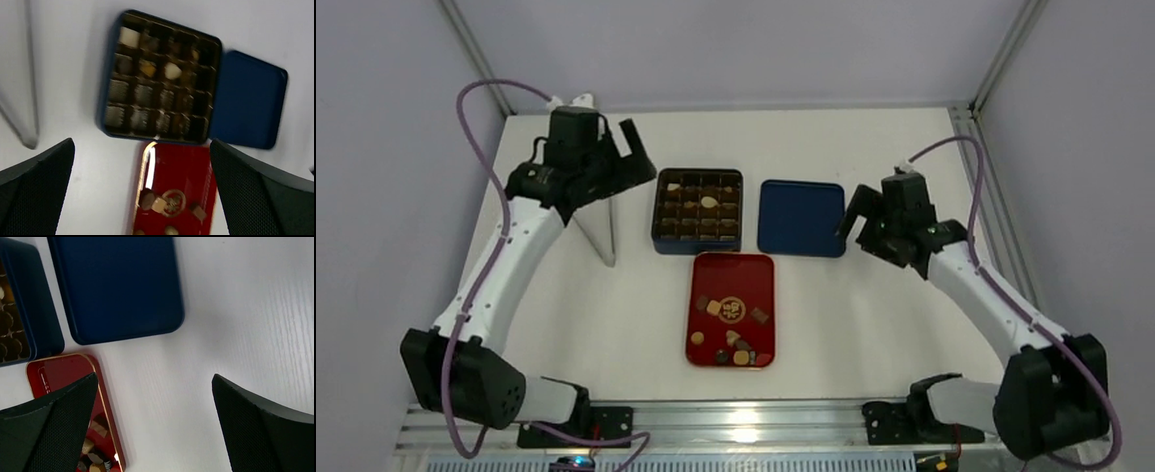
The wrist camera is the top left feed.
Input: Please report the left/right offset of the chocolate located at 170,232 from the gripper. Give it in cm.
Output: Something like 4.8 cm right.
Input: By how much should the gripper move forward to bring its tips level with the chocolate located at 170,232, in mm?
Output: Something like 19 mm.
